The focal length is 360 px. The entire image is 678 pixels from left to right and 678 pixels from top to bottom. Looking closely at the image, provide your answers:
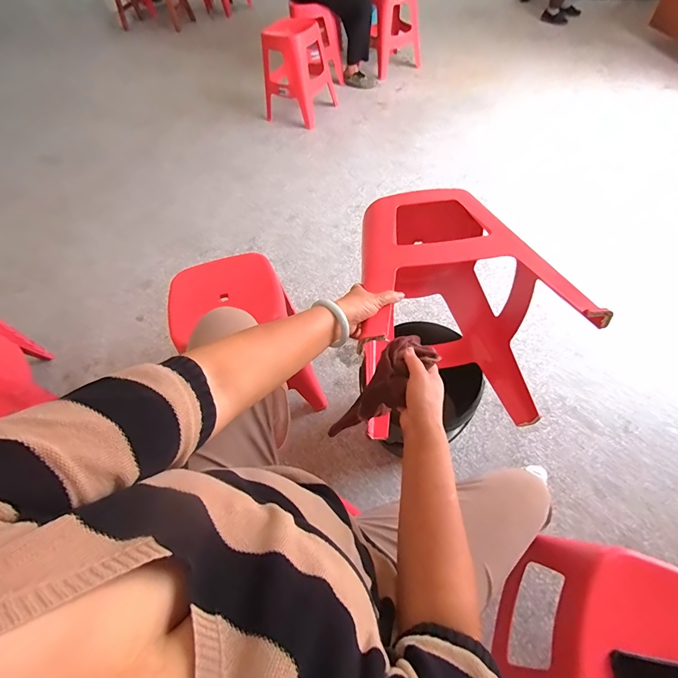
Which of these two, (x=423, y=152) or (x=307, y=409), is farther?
(x=423, y=152)

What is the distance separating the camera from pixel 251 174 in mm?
2183

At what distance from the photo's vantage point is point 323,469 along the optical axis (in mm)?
1113

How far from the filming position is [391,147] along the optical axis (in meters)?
2.014

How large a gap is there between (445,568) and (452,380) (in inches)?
21.85

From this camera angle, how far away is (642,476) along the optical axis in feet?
3.440

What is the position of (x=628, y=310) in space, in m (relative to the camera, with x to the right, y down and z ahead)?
(1.110, -0.110, 1.359)

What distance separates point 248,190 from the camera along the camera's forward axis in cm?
213.8

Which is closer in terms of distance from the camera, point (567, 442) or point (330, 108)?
point (567, 442)

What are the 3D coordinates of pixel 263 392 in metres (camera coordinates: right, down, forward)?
(-0.086, 0.060, 0.410)

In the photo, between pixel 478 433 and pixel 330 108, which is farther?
pixel 330 108

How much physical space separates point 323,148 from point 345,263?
3.141 ft

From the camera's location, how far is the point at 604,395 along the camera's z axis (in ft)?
3.918

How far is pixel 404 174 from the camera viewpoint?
1895mm

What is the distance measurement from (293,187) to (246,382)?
189.0 cm

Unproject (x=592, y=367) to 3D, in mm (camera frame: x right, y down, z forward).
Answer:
(894, 98, 1254)

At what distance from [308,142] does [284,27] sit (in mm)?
624

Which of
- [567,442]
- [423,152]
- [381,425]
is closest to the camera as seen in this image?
[381,425]

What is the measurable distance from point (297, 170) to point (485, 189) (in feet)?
3.409

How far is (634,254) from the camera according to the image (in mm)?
1537

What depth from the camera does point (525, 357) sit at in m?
1.286

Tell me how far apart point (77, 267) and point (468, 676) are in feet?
6.465

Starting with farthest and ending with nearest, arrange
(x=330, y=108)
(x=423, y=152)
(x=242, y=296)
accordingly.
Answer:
1. (x=330, y=108)
2. (x=423, y=152)
3. (x=242, y=296)
